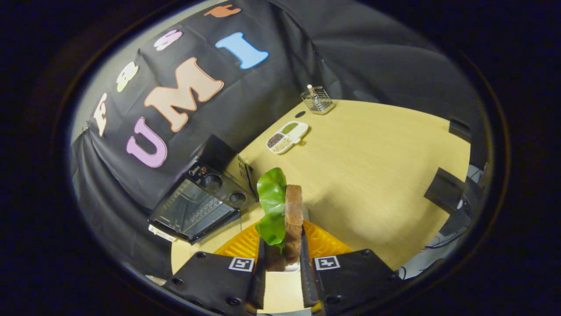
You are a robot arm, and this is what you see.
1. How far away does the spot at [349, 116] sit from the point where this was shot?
0.382m
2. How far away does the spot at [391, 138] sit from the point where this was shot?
0.237m
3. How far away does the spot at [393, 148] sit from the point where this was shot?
0.220m
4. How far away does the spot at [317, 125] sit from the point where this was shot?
0.447m
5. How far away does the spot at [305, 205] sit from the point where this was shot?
0.258m
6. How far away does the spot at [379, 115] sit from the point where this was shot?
0.300m
